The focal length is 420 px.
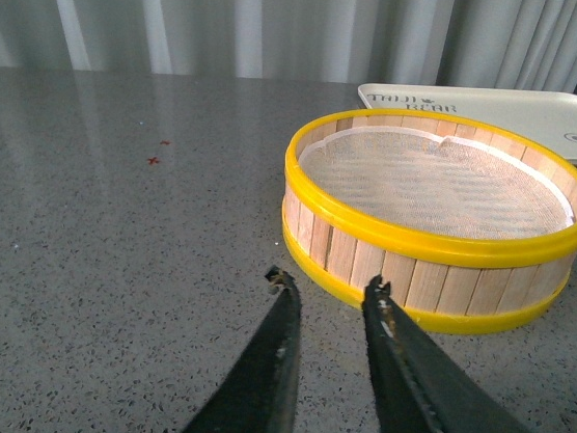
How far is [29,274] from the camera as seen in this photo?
280 mm

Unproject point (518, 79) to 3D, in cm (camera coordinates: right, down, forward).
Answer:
(40.7, -24.3, 72.3)

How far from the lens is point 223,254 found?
1.007 ft

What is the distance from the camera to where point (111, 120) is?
1.742 ft

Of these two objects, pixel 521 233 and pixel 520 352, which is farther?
pixel 521 233

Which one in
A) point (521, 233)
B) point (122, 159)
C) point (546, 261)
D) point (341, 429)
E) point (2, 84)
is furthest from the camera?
point (2, 84)

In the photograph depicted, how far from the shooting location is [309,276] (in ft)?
0.931

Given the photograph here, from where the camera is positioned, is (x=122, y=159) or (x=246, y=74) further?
(x=246, y=74)

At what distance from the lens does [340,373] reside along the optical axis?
8.81 inches

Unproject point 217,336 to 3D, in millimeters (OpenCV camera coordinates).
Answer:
(-41, 70, 241)

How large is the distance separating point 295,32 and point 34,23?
44.2 centimetres

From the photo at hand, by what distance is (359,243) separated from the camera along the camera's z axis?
0.242 meters

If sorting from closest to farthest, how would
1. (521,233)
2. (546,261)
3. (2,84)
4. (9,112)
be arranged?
(546,261) → (521,233) → (9,112) → (2,84)

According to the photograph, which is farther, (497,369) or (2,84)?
(2,84)

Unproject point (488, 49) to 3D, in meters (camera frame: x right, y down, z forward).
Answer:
(0.339, -0.283, 0.691)

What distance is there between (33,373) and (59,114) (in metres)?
0.424

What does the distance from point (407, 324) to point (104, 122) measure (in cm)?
53.4

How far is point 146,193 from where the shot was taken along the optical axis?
1.241ft

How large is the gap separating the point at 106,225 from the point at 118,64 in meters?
0.508

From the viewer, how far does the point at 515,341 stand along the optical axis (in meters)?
0.250

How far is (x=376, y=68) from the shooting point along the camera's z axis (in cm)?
73.3

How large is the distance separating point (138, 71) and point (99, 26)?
92 mm
